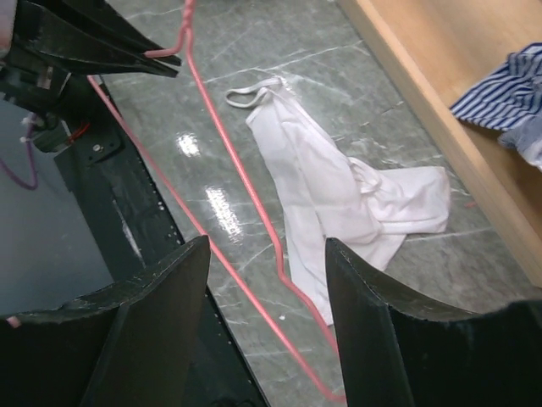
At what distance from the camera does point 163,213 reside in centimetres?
49.5

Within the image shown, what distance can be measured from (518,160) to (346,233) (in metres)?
0.245

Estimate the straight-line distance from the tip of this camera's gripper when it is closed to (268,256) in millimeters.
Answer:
324

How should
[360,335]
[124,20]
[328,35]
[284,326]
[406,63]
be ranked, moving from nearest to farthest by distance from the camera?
1. [360,335]
2. [124,20]
3. [406,63]
4. [284,326]
5. [328,35]

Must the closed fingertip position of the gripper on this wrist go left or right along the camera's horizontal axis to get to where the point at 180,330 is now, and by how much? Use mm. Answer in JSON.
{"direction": "left", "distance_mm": 26}

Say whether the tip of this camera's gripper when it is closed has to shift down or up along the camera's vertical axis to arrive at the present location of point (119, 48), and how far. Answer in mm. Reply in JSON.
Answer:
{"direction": "up", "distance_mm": 122}

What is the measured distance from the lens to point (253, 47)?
50.6 centimetres

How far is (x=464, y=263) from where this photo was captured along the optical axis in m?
0.430

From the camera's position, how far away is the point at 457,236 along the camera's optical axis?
0.435 m

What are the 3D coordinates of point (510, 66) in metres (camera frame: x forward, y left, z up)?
(0.427, -0.302, 0.175)

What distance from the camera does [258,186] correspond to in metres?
0.481

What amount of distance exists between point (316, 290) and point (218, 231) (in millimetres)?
162

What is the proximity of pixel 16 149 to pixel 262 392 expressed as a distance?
54.3 centimetres

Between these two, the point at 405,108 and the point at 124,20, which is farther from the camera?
the point at 405,108

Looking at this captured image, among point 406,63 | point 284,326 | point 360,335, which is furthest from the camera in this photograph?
point 284,326

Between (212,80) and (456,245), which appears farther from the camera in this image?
(212,80)

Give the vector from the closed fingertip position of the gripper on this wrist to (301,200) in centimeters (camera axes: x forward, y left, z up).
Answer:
(29.6, -3.8, 2.0)

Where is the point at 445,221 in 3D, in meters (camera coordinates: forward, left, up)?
(0.432, -0.219, -0.026)

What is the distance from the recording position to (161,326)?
0.291 feet

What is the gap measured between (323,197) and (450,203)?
0.558 feet

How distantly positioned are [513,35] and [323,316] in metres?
0.459

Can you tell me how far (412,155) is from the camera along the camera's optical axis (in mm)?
455

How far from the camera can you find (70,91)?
47.3cm

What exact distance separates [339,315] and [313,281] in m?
0.337

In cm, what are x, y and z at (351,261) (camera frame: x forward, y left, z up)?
(11.0, -2.5, -2.0)

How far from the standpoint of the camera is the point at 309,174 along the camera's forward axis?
440 mm
